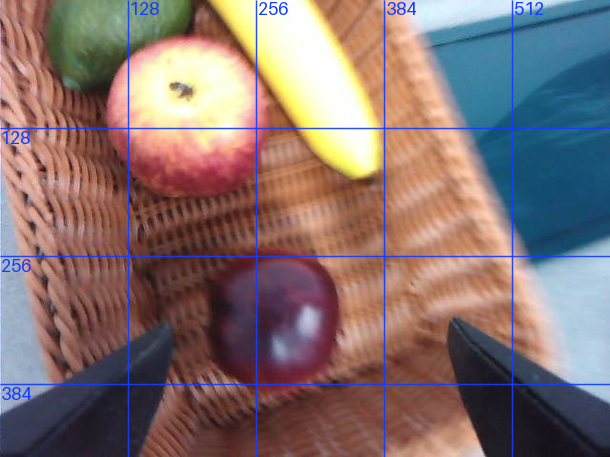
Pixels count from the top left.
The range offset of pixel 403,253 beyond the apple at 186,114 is 65 millimeters.
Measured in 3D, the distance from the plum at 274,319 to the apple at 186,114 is 89 millimeters.
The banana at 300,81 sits 215 millimeters from the camera.
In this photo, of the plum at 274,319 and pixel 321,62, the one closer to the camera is the plum at 274,319.
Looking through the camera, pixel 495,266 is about 196 millimeters away.
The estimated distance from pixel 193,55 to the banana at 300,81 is 55 millimeters.
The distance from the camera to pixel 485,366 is 99 millimeters.
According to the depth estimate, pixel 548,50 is 299 millimeters from the camera.
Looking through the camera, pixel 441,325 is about 227 millimeters away.
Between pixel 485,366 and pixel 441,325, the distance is 132 millimeters.
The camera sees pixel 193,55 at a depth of 182 millimeters.
